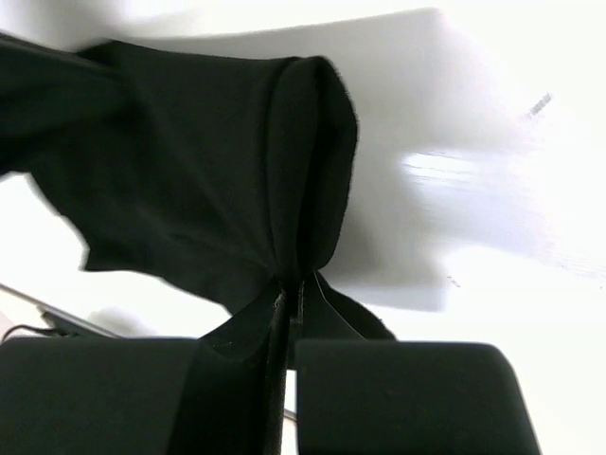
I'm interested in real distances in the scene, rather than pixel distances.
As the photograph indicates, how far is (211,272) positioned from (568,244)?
0.206 metres

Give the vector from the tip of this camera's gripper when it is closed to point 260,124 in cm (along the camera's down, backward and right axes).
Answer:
(-5.9, -0.1, -1.5)

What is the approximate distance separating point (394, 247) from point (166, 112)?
0.134 metres

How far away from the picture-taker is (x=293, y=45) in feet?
0.501

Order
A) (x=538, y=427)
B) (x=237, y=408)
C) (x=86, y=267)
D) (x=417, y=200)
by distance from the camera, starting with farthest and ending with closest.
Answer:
(x=86, y=267)
(x=538, y=427)
(x=417, y=200)
(x=237, y=408)

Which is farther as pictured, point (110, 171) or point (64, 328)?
point (64, 328)

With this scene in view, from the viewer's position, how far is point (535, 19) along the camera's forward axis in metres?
0.114

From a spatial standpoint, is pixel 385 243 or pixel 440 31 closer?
pixel 440 31

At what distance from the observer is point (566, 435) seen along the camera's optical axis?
22.6 centimetres

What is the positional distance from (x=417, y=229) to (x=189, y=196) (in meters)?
0.129

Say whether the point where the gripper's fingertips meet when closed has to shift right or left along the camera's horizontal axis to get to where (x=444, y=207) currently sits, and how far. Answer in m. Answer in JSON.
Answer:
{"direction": "right", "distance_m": 0.066}

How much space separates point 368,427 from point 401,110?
0.139 metres

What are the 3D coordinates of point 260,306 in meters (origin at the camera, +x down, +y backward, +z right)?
(0.022, -0.100, -0.014)

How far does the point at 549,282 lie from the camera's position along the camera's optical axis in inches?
6.56

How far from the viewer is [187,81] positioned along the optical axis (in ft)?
0.563

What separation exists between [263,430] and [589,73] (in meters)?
0.137

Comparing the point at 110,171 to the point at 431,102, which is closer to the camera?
the point at 431,102

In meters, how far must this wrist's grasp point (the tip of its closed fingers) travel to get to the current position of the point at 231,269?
0.105

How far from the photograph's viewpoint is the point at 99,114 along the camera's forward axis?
19.2cm

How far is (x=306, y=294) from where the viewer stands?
110mm

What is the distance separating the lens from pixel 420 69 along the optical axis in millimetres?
137

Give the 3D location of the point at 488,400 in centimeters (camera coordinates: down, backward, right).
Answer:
(1.5, -3.0, 1.5)

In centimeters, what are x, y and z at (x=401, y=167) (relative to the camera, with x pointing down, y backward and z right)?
(-2.5, -16.5, 4.0)

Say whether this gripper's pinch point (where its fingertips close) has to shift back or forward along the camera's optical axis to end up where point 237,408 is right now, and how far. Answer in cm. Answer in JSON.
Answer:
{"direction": "back", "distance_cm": 9.5}

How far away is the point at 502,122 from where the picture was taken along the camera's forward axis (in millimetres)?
136

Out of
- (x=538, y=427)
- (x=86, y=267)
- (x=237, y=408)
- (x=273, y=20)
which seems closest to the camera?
(x=237, y=408)

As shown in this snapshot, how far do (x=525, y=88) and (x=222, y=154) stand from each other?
4.87 inches
